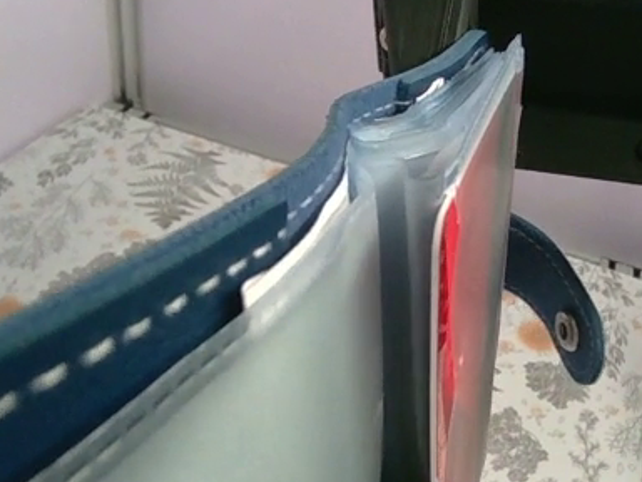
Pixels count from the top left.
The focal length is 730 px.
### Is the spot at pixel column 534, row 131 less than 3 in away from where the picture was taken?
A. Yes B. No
B. No

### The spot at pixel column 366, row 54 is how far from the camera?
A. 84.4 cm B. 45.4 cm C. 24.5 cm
A. 84.4 cm

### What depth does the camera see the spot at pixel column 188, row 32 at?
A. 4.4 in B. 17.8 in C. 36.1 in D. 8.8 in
C. 36.1 in

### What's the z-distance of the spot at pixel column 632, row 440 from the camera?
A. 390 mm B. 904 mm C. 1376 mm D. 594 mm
D. 594 mm

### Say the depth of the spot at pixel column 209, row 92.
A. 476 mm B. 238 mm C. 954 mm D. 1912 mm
C. 954 mm

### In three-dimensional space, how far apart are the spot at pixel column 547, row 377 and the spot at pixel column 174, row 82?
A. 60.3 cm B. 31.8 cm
A. 60.3 cm

